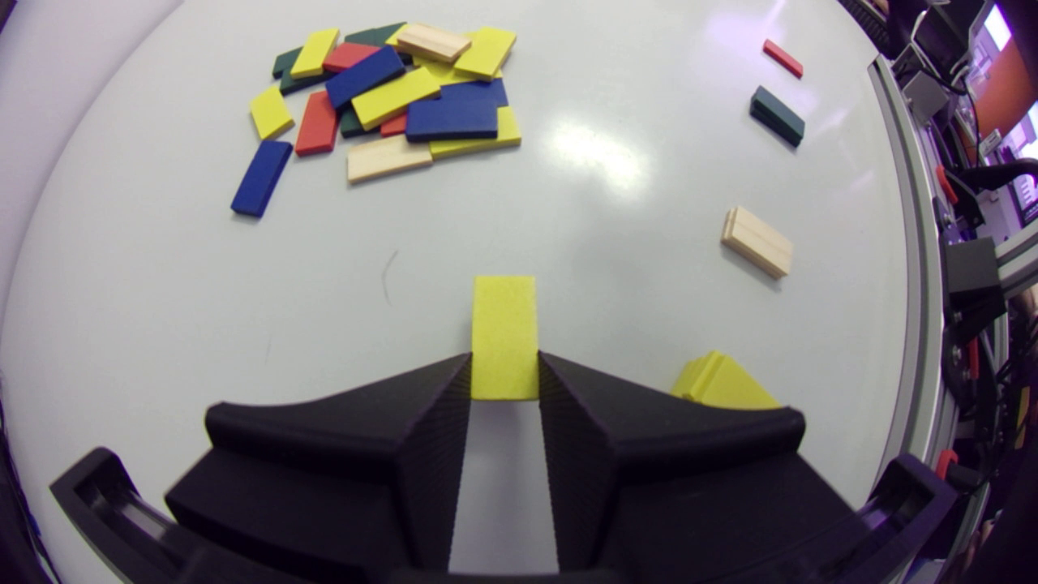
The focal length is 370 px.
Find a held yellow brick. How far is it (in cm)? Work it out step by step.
Location: (503, 333)
Endpoints: (504, 276), (504, 400)
Apparent size = 400 - 276 = 124 px
Actual size: about 4.6 cm
Depth = focal length * actual size / apparent size = 370 * 4.6 / 124 = 13.7 cm
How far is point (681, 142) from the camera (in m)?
0.171
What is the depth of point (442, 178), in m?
0.159
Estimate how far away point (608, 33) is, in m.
0.199
